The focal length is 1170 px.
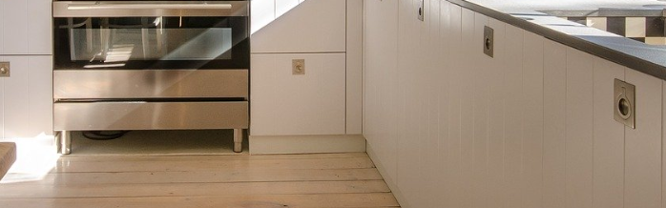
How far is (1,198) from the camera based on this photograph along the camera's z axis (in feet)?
12.7

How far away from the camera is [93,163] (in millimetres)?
4527

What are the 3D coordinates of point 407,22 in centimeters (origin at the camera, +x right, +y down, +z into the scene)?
(22, -24, 351)

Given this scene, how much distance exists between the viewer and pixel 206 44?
464cm

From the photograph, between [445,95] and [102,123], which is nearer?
[445,95]

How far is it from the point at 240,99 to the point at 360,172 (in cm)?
63

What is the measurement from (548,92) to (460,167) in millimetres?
737

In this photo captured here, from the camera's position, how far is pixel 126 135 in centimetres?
514

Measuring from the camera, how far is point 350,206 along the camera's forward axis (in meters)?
3.84

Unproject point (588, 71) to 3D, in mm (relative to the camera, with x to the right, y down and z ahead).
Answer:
(378, -48, 1781)

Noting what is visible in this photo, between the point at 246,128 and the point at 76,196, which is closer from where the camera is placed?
the point at 76,196

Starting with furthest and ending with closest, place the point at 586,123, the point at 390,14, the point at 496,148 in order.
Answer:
the point at 390,14
the point at 496,148
the point at 586,123

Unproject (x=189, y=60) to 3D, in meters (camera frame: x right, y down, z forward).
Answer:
(-0.57, -0.17, 4.65)

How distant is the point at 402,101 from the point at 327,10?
1.16 metres

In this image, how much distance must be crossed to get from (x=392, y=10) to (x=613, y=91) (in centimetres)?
220

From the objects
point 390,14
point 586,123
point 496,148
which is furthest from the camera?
point 390,14

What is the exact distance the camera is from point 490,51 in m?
2.41

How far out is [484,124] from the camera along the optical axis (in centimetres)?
248

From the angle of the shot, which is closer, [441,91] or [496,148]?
[496,148]

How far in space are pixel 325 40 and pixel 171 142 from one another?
83 centimetres

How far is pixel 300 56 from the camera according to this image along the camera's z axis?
472 cm

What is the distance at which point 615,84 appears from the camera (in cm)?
166

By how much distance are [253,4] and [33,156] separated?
1.07 meters
